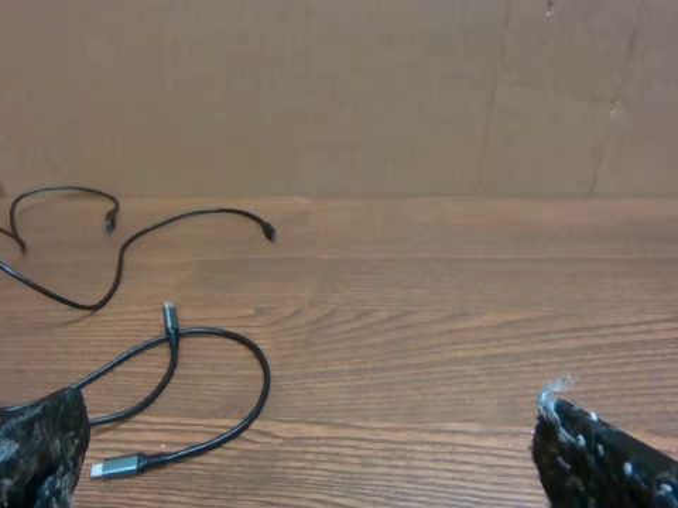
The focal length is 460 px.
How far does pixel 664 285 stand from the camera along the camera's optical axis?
432 mm

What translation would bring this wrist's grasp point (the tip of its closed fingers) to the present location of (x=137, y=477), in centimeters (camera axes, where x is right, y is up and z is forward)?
(-11.3, -9.7, 16.7)

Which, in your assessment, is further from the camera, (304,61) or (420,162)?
(420,162)

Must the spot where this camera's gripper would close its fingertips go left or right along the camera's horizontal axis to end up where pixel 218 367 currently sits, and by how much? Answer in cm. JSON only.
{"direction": "left", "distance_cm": 8.6}

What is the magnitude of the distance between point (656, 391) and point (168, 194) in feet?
1.909

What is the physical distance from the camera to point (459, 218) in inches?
21.97

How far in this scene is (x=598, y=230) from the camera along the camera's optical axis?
1.734ft

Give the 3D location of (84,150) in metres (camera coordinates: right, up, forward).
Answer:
(-0.349, 0.142, 0.608)

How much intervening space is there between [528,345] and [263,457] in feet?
0.715

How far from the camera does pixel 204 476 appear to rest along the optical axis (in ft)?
0.863

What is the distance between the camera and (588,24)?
20.50 inches

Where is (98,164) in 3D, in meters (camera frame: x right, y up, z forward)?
(-0.334, 0.124, 0.617)

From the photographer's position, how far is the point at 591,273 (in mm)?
452

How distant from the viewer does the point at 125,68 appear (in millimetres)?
554

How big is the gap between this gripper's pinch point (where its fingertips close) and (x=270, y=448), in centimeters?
20.7

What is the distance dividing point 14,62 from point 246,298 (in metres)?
0.452

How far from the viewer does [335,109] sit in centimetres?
57.2

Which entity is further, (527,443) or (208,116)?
(208,116)

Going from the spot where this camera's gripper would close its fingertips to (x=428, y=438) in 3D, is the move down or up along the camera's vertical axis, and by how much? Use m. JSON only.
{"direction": "down", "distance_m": 0.081}

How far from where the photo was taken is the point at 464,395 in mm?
317

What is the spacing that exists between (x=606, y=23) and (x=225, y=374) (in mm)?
547

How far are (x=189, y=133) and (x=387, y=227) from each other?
28.7cm

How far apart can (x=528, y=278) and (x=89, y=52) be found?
567 mm

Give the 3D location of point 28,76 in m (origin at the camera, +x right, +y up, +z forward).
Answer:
(-0.396, 0.227, 0.563)

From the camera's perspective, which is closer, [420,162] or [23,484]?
[23,484]

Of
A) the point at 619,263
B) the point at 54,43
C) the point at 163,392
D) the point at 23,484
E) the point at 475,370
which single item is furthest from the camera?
the point at 54,43

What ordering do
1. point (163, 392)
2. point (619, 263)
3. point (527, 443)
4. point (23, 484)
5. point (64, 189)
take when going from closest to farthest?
point (23, 484) → point (527, 443) → point (163, 392) → point (619, 263) → point (64, 189)
